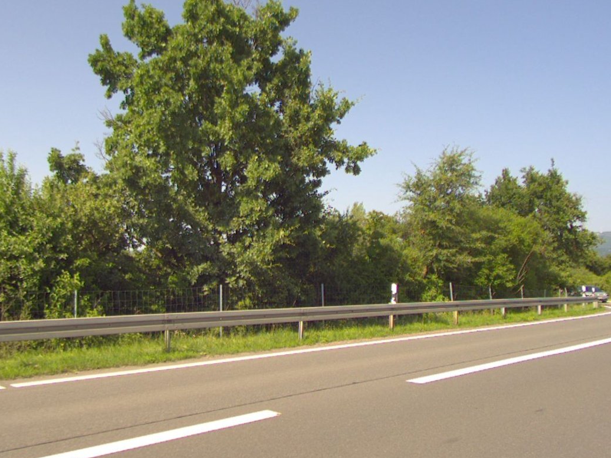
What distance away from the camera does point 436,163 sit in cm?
2602

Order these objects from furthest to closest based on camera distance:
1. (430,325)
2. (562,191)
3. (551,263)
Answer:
(562,191) > (551,263) > (430,325)

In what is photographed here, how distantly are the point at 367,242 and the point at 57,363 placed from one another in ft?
58.4

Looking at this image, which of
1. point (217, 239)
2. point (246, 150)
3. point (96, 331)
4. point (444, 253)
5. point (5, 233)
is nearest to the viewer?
point (96, 331)

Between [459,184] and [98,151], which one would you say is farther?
[459,184]

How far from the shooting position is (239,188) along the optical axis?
15.9m

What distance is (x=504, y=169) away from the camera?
157 feet

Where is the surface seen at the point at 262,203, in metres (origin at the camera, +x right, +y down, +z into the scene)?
(-1.12, -0.62, 14.98)

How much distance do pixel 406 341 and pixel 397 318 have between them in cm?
589

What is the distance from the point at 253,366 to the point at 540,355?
5487mm

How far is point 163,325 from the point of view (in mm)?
10707

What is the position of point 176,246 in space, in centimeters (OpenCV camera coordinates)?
(-359, 45, 1598)

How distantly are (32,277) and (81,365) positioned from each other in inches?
123

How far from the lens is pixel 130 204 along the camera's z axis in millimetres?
14711

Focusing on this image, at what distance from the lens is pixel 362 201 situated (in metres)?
51.8

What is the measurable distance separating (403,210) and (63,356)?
2233cm

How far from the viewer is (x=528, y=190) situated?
43.4 m

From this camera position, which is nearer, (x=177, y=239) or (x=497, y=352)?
(x=497, y=352)

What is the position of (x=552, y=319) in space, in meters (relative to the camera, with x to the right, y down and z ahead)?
(8.92, 3.26, 23.09)

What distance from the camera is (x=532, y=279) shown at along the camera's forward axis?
32.6 meters

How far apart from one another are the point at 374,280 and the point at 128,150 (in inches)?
403

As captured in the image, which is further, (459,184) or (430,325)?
(459,184)

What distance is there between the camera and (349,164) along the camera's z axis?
1653 cm
